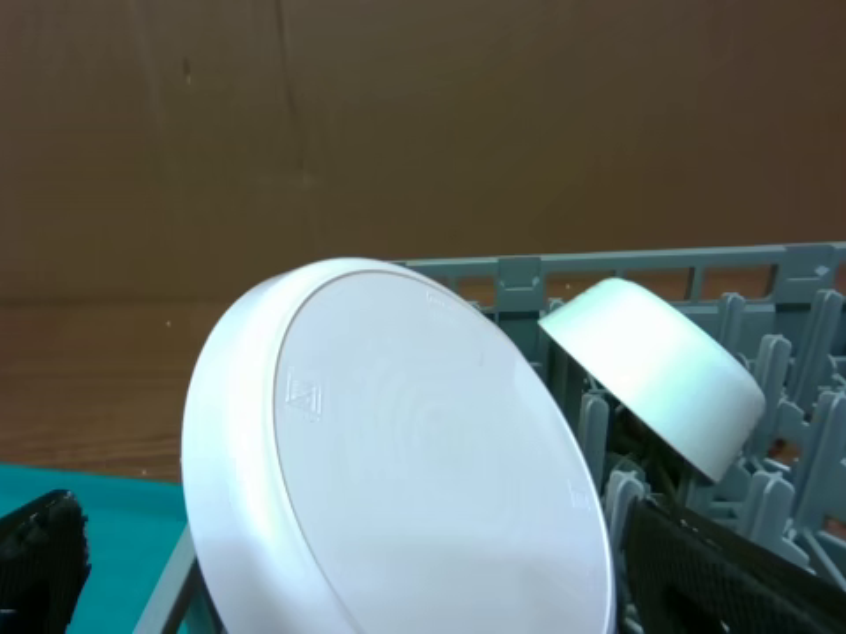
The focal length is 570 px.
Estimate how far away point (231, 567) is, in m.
0.127
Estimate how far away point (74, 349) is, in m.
0.582
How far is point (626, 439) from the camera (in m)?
0.276
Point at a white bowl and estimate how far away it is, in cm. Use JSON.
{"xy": [663, 367], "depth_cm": 25.7}
